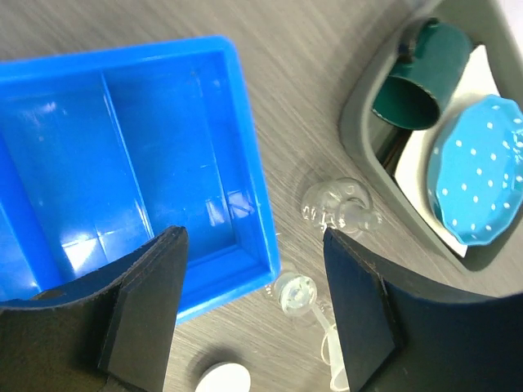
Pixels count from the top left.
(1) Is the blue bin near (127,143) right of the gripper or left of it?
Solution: Left.
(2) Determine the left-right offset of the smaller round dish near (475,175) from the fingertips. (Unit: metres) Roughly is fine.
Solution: Right: 0.29 metres.
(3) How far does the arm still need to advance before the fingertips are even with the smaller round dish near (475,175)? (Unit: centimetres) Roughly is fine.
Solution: About 21 centimetres.
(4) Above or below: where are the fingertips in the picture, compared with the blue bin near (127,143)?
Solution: Below.
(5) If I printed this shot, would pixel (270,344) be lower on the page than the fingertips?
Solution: Yes.
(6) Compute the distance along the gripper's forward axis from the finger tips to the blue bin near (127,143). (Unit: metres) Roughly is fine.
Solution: About 0.14 metres.
